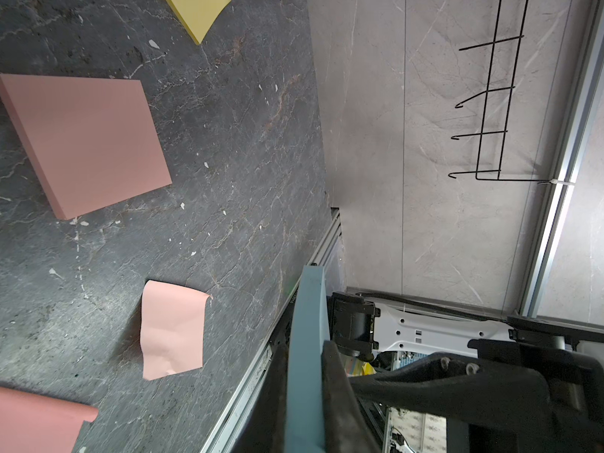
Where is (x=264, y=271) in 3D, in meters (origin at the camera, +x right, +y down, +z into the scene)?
(-0.055, 0.063, 0.383)

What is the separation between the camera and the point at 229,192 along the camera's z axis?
304mm

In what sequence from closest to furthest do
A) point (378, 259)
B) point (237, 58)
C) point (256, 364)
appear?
point (237, 58), point (256, 364), point (378, 259)

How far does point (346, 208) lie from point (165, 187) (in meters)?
0.55

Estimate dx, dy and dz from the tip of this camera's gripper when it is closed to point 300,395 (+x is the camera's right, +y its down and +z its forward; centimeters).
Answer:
(-0.2, -1.0, -3.7)

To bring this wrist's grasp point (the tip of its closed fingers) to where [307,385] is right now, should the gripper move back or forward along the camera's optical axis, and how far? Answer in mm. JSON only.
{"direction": "back", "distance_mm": 35}

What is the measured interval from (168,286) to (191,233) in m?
0.05

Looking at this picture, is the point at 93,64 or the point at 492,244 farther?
the point at 492,244

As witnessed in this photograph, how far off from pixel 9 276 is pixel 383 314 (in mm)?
394

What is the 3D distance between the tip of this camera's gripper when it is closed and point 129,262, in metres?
0.17

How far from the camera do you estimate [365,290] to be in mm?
825

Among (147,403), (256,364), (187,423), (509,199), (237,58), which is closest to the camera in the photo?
(147,403)

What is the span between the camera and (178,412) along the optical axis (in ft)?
0.84

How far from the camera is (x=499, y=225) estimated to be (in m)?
0.57

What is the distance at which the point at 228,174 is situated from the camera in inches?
11.81

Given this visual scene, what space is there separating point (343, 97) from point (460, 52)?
0.24m

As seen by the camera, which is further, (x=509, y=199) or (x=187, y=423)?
(x=509, y=199)

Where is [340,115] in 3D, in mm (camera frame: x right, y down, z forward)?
(95, -254, 608)

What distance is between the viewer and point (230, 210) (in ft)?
1.01

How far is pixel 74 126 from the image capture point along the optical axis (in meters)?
0.16

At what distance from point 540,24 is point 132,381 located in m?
0.72

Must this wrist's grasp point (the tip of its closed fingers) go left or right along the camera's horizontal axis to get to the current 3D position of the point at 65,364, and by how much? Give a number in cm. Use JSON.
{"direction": "left", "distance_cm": 15.5}

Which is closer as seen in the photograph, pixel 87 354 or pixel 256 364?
pixel 87 354

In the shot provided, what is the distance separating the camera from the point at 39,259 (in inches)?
6.10

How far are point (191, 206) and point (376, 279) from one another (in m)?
0.66

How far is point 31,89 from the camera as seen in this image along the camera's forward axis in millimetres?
139

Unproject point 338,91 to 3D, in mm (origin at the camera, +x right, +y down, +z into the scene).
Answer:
(86, -299, 586)
